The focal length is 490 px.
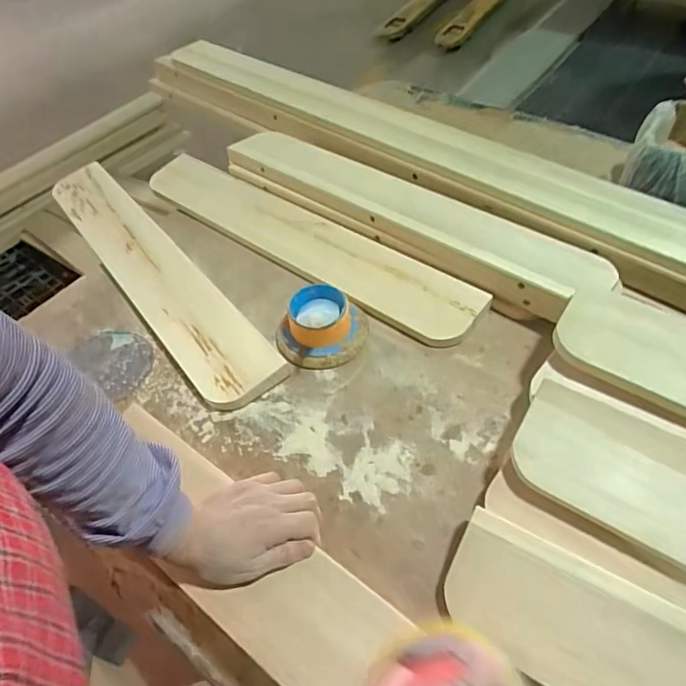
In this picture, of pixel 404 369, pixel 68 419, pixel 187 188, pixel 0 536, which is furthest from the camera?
pixel 187 188

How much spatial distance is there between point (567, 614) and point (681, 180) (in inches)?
21.43

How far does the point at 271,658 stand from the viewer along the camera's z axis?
1.337ft

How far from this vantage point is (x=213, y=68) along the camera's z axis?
95.4 centimetres

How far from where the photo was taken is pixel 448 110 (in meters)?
1.001

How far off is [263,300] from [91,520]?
379 mm

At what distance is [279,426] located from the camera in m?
0.553

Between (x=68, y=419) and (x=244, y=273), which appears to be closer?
(x=68, y=419)

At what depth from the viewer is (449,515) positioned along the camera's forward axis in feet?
1.566

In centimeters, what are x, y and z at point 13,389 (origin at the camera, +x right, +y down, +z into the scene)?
(-18.9, 2.6, 28.3)

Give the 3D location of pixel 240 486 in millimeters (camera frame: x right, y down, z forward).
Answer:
(-96, 134, 462)

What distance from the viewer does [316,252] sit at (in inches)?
27.53

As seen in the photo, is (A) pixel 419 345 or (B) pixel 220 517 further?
(A) pixel 419 345

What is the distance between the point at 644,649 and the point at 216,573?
33.4 cm

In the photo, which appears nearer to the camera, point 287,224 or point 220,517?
point 220,517

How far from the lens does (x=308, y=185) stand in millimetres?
744

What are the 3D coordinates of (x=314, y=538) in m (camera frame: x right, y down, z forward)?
(-0.025, 0.175, 0.439)

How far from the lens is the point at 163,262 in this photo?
690 mm

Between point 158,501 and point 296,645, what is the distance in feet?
0.548

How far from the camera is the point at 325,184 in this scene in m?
0.728

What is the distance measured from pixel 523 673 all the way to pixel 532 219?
500 millimetres

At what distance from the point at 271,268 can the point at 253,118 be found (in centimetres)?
37.0

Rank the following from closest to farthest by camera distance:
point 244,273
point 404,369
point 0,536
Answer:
point 0,536
point 404,369
point 244,273
